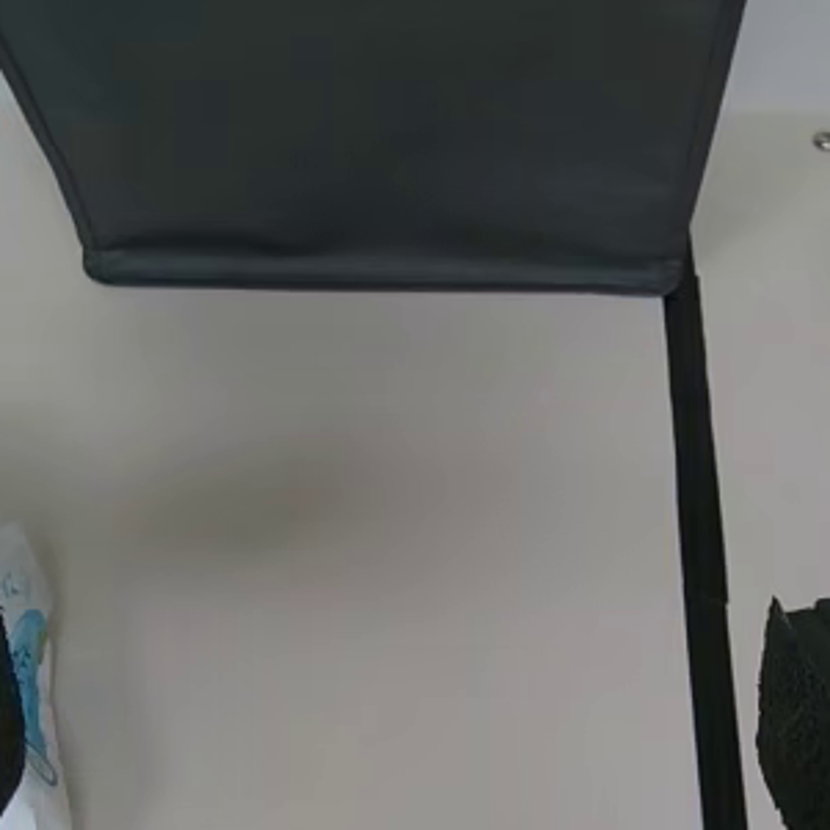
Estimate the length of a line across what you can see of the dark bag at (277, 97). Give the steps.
True size ≈ 29.1 cm
Edges: (17, 97), (718, 97)
Apparent size = 718 - 17 = 701 px
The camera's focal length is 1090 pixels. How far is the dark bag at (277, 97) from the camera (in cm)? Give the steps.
Distance = focal length · true size / apparent size = 1090 · 29.1 / 701 = 45.2 cm
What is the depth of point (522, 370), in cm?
52.2
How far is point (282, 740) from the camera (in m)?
0.442
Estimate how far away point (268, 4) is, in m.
0.406
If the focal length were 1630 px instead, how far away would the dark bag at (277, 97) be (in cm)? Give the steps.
Distance = focal length · true size / apparent size = 1630 · 29.1 / 701 = 67.7 cm
